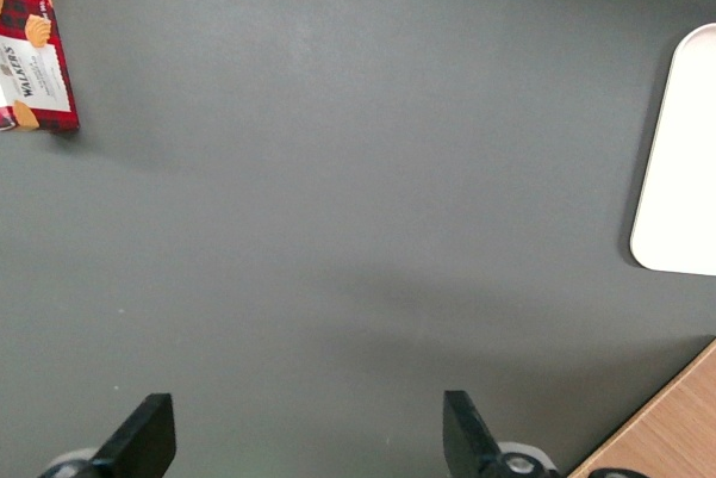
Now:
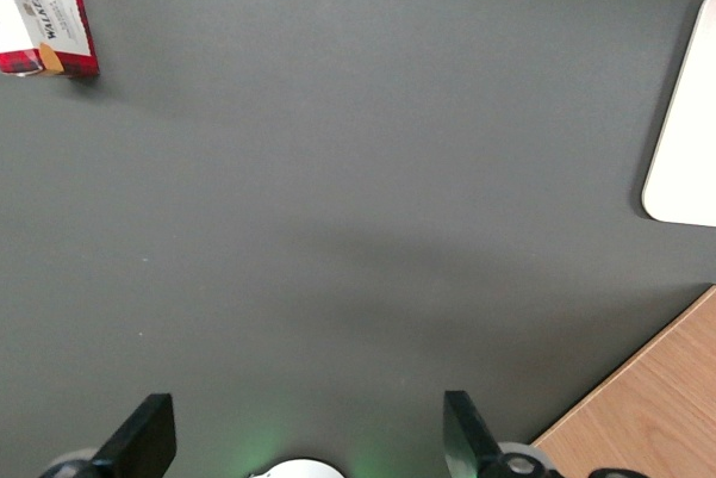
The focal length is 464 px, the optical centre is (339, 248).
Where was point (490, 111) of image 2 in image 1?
[466, 159]
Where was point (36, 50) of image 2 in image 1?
[10, 107]
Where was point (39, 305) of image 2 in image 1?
[16, 357]
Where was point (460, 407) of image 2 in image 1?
on the gripper
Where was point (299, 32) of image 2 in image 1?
[272, 85]
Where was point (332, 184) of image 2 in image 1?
[308, 233]
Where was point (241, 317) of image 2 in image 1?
[218, 370]
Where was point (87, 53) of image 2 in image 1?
[67, 108]
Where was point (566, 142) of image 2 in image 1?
[547, 189]
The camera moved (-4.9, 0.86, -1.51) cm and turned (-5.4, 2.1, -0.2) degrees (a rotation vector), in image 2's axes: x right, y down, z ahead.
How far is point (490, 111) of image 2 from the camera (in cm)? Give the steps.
Match in image 1: (466, 159)
Lens distortion: small
With the camera's turn undone = (466, 159) rotated by (5.4, -2.1, 0.2) degrees = (451, 114)
Parallax in x = 451 - 490 = -39 px
Pixels from centre = 451 - 339 = 112 px
Depth = (focal length · move right - pixels from centre · move ahead) / parallax = (464 · (-4.9) - 112 · (-1.51)) / (-39) = (-2273.6 - (-169.12)) / (-39) = -2104.48 / (-39) = 54.0 cm
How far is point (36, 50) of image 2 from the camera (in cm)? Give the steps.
Match in image 1: (10, 107)
Lens distortion: small
With the camera's turn undone = (10, 107) rotated by (5.4, -2.1, 0.2) degrees = (-28, 52)
Parallax in x = -28 - 36 = -64 px
Pixels from centre = -28 - 339 = -367 px
Depth = (focal length · move right - pixels from centre · move ahead) / parallax = (464 · (-4.9) - (-367) · (-1.51)) / (-64) = (-2273.6 - 554.17) / (-64) = -2827.77 / (-64) = 44.2 cm
